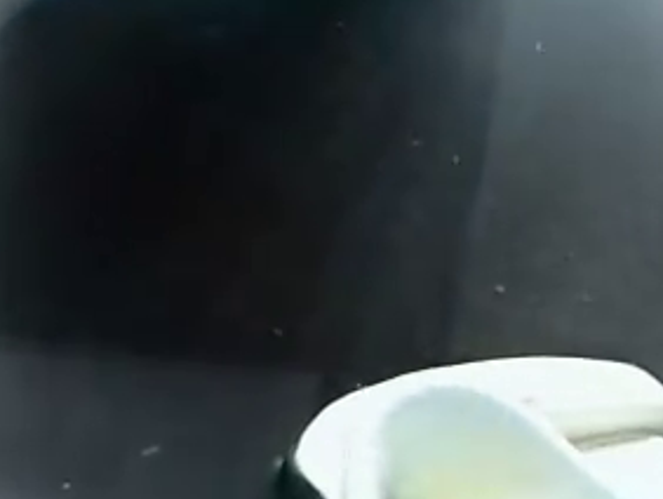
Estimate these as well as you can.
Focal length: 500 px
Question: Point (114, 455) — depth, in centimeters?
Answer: Around 17.0 centimeters.

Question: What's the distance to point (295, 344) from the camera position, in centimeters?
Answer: 18.0 centimeters, roughly.

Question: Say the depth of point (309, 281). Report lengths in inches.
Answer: I'd estimate 7.4 inches.

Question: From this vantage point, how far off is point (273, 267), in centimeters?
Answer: Somewhere near 18.9 centimeters.

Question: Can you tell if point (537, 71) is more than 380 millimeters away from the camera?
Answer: No.

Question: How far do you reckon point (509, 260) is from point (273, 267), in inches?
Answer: I get 3.6 inches.

